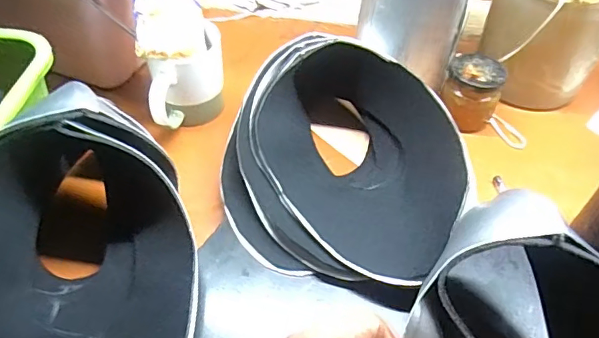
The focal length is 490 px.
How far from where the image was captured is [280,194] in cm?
42.6

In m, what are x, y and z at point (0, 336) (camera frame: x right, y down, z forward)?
(-0.214, 0.120, 0.354)

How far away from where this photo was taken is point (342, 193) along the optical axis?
43.4cm

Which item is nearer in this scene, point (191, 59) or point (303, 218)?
point (303, 218)

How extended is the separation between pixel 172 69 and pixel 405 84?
22.5cm

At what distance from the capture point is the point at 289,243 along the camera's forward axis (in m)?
0.41

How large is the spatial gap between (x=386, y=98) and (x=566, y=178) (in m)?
0.20

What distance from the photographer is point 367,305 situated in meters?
0.39

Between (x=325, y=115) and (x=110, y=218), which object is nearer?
(x=110, y=218)

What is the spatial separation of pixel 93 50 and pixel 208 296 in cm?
31.6

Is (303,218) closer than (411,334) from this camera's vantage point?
No

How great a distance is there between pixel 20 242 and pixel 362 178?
29.2 cm

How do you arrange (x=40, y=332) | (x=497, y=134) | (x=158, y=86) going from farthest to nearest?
(x=497, y=134)
(x=158, y=86)
(x=40, y=332)

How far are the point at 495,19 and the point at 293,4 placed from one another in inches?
10.85

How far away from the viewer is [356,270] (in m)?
0.39

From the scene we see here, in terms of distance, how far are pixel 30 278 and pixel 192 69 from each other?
0.24 metres

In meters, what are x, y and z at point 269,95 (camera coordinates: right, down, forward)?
(-0.029, -0.071, 0.478)

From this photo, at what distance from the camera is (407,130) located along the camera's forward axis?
17.77 inches

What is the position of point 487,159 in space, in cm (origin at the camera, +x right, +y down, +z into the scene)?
(19.9, -1.0, 52.2)

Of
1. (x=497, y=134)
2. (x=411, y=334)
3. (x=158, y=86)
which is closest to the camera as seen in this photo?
(x=411, y=334)

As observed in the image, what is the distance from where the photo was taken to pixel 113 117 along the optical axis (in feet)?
1.27

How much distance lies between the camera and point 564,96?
56.8cm

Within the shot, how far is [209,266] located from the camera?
0.40m
